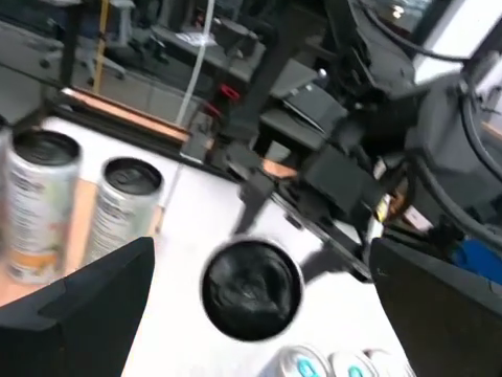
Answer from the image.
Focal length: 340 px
Q1. If the fingers spread to 8 cm, is the black can at (252, 284) narrow enough for them? (yes/no)
A1. Yes

Q2. Which way, up or down in the image, would the black can at (252, 284) have to slide to end up at the plain silver can at (132, 179)?
A2. Up

Q3. which way must the plain silver can at (132, 179) travel sideways to end up centred in the photo?
A3. Right

Q4. In this image, would the black can at (252, 284) be right or left of the plain silver can at (132, 179)?
A4. Right

Q5. Is the plain silver can at (132, 179) at a smaller or larger distance from the camera than the black can at (252, 284)? Say closer or farther.
A5. Farther

